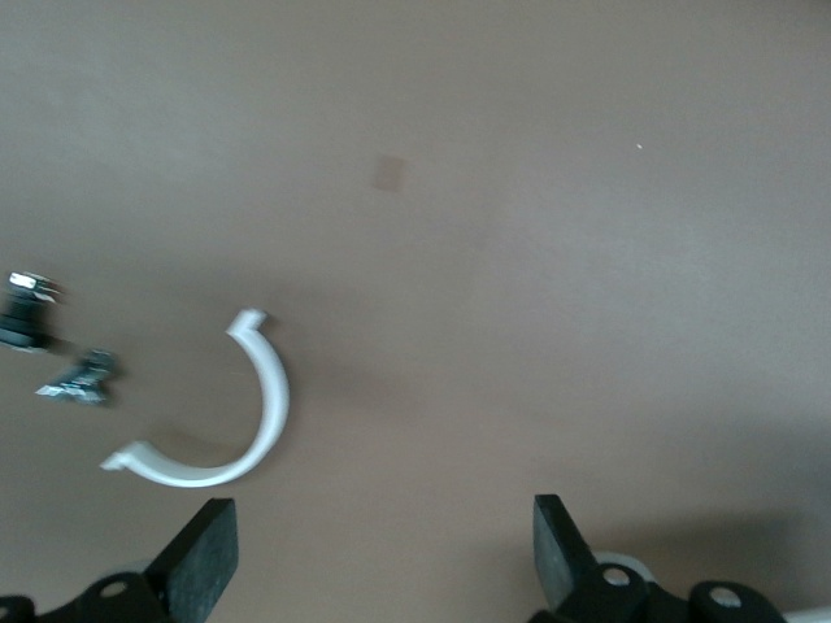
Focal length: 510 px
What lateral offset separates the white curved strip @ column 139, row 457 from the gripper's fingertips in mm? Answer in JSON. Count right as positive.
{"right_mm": -244}
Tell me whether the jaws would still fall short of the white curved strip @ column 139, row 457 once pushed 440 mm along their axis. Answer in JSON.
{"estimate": false}
